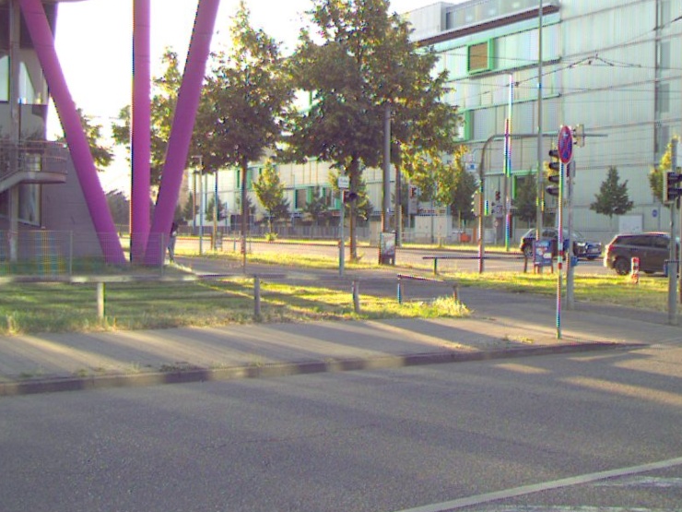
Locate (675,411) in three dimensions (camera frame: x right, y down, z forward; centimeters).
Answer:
(294, 132, 817)

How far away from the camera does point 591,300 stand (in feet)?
67.0

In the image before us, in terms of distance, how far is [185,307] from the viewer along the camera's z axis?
644 inches

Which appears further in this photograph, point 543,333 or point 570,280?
point 570,280

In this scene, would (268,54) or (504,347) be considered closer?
(504,347)

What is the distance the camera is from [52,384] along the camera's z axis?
919cm

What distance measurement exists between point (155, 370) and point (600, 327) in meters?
8.87

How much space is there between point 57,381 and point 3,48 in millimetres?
28827

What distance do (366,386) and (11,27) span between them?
27357mm

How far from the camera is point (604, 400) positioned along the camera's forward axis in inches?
343

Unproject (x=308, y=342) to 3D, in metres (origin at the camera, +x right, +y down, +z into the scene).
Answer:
(-0.45, 1.11, 12.14)

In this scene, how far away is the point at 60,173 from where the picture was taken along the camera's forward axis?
38171 millimetres

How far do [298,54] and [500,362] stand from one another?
31674mm

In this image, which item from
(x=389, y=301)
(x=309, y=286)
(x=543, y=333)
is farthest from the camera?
(x=309, y=286)

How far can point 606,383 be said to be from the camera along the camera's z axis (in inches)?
383

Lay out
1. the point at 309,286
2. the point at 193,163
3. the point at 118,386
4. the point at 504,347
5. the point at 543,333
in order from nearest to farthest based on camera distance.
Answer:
the point at 118,386 < the point at 504,347 < the point at 543,333 < the point at 309,286 < the point at 193,163

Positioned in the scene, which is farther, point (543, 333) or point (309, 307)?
point (309, 307)

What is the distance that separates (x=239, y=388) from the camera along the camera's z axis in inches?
357

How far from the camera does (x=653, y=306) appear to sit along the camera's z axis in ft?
64.1

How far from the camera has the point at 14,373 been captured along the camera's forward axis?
30.2ft

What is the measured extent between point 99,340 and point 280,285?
10809mm

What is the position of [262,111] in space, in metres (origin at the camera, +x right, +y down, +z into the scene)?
(-4.24, -7.38, 48.02)

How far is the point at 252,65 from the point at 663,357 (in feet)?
128
